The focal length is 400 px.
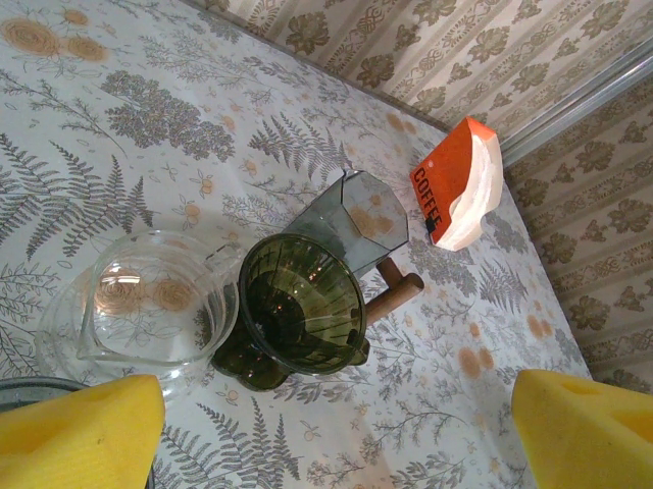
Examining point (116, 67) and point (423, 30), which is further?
point (423, 30)

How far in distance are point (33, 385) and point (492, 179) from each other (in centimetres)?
51.4

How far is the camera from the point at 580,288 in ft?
2.55

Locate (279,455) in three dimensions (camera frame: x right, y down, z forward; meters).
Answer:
(-0.039, 0.161, 0.301)

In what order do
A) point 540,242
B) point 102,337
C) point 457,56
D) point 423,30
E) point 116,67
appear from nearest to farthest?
point 102,337 < point 116,67 < point 423,30 < point 457,56 < point 540,242

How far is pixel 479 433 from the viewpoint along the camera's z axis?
447 mm

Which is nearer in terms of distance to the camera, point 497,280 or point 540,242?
point 497,280

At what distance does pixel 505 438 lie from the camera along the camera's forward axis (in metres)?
0.47

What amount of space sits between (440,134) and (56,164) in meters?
0.65

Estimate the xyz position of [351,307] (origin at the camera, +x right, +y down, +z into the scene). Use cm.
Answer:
(1.7, 4.8, 31.1)

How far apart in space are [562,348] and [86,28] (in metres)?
0.79

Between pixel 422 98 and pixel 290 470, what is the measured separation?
26.38 inches

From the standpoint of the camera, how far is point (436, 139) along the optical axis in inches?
29.47

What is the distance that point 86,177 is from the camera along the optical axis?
12.20 inches

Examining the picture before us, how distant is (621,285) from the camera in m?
0.72

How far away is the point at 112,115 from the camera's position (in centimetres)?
35.0

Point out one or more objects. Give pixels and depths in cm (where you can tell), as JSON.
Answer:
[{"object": "dark glass octagonal cup", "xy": [358, 214]}, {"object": "dark green dripper", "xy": [301, 306], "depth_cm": 33.1}, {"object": "wooden handle", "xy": [393, 295], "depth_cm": 35.6}, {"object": "clear glass server", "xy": [153, 306]}, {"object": "coffee filter pack", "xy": [459, 183], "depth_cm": 52.9}]

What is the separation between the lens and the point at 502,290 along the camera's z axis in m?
0.63
